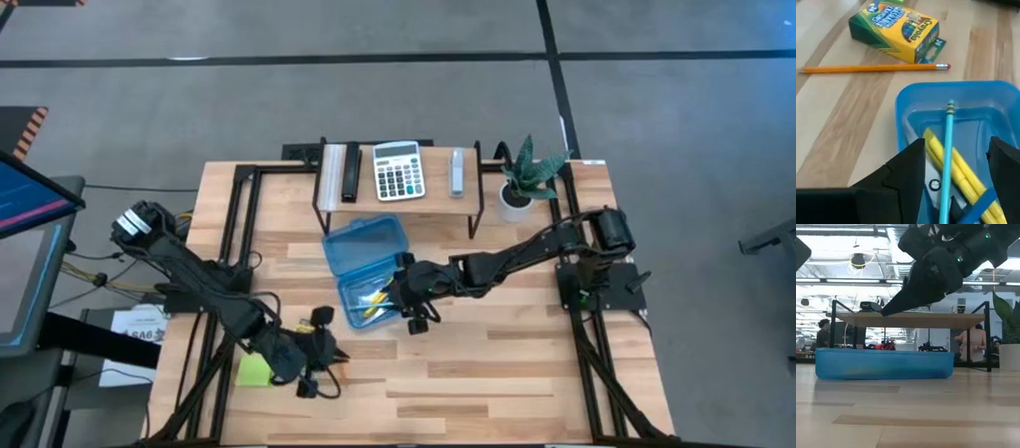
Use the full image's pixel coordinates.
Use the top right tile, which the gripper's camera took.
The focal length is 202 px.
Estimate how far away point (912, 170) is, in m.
0.081
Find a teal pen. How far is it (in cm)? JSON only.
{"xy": [948, 146], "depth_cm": 19.6}
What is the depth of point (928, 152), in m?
0.201
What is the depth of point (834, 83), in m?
0.237
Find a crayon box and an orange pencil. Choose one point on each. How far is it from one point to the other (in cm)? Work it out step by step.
Crayon box: at (895, 23), depth: about 26.8 cm
Orange pencil: at (872, 68), depth: about 25.3 cm
Offset in the image plane: about 6.9 cm
Depth offset = 26.8 - 25.3 = 1.5 cm
Distance = sqrt(offset in the image plane^2 + depth offset^2) = sqrt(6.9^2 + 1.5^2) = 7.1 cm
